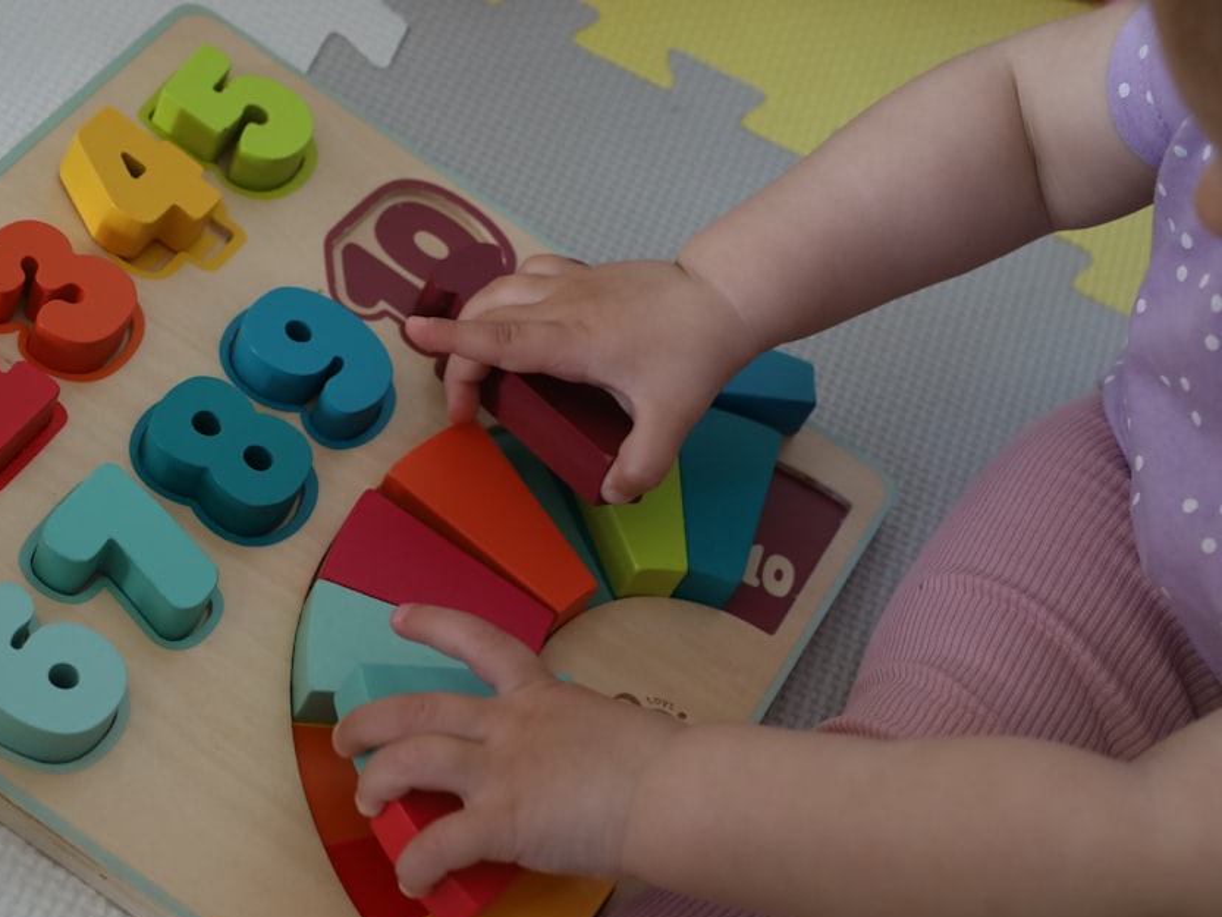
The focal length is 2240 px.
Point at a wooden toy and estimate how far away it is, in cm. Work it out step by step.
Pixel: (426, 570)
Opposite edges: (341, 531), (549, 625)
Size in the image = sqrt((549 - 341)^2 + (625 - 531)^2) = 228 px
True size: about 6.2 cm
Depth = focal length * true size / size in the image = 2240 * 6.2 / 228 = 60.9 cm
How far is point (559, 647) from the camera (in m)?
0.63
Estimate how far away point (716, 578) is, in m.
0.64
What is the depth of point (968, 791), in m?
0.52
